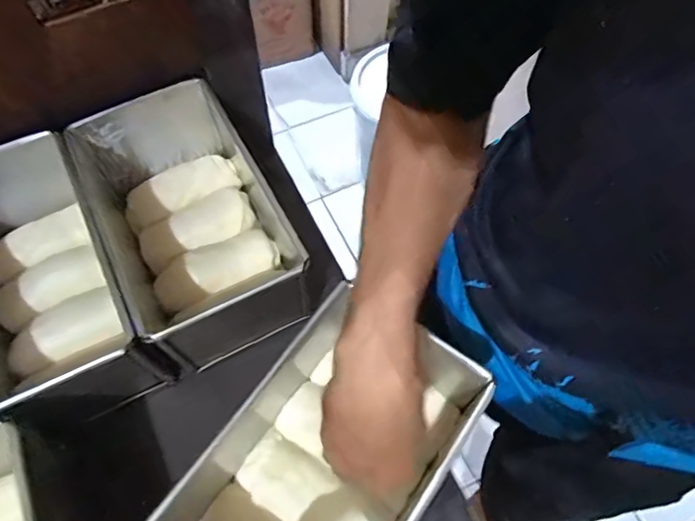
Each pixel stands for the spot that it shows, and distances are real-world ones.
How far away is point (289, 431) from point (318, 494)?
0.06 meters

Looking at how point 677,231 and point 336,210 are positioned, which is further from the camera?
point 336,210

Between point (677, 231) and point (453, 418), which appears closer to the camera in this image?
point (677, 231)

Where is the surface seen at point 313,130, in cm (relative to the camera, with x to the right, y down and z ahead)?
(-10.8, -41.6, 161.6)

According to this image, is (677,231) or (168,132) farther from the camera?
(168,132)

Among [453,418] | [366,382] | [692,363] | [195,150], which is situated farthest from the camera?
[195,150]

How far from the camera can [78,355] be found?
511 mm

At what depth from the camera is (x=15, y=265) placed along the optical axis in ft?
1.79

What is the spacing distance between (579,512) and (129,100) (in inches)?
27.59

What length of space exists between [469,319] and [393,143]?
20.1 centimetres

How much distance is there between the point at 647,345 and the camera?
0.29m

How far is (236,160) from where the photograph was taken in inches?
24.47

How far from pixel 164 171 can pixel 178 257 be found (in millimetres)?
121

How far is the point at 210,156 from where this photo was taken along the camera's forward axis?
61.7 centimetres

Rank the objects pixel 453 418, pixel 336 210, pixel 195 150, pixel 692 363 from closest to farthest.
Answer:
pixel 692 363 → pixel 453 418 → pixel 195 150 → pixel 336 210

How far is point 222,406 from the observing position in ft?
1.71

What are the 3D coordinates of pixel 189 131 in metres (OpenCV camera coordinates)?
(-0.183, -0.150, 0.585)

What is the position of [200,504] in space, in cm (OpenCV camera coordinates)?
(-13.2, 21.9, 45.5)

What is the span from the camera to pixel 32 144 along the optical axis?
505 millimetres

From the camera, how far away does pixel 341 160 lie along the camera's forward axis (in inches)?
63.28

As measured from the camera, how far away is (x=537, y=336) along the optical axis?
372 mm

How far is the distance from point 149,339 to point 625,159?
0.36 m

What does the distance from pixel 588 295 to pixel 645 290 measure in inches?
1.56
